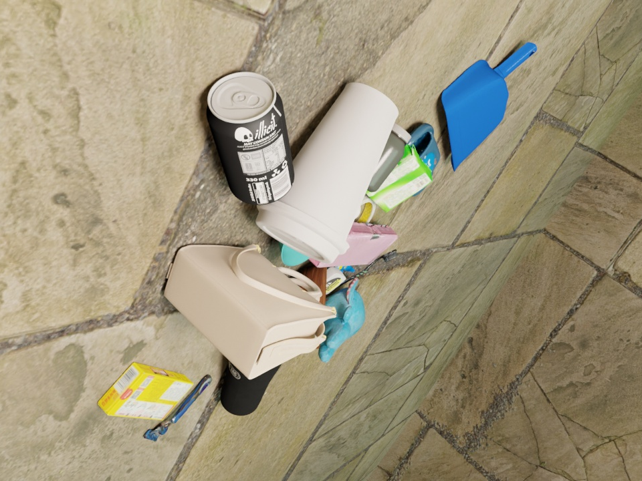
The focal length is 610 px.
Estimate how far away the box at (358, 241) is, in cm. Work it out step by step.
Opposite edges: (310, 260), (397, 236)
Physical size across the view ~ 16.2 cm
Apparent size = sqrt((397 - 310)**2 + (260 - 236)**2) = 90 px
Depth = focal length * physical size / apparent size = 610 * 16.2 / 90 = 109.8 cm
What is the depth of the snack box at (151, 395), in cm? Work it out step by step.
Opposite edges: (105, 392), (189, 392)
Physical size across the view ~ 12.4 cm
Apparent size = 189 - 105 = 84 px
Depth = focal length * physical size / apparent size = 610 * 12.4 / 84 = 90.0 cm
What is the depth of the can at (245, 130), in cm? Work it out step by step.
Opposite edges: (237, 72), (262, 204)
Physical size across the view ~ 15.0 cm
Apparent size = sqrt((262 - 237)**2 + (204 - 72)**2) = 134 px
Depth = focal length * physical size / apparent size = 610 * 15.0 / 134 = 68.3 cm
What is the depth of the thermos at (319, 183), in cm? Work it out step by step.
Opposite edges: (390, 100), (287, 245)
Physical size across the view ~ 23.6 cm
Apparent size = sqrt((390 - 287)**2 + (245 - 100)**2) = 178 px
Depth = focal length * physical size / apparent size = 610 * 23.6 / 178 = 80.9 cm
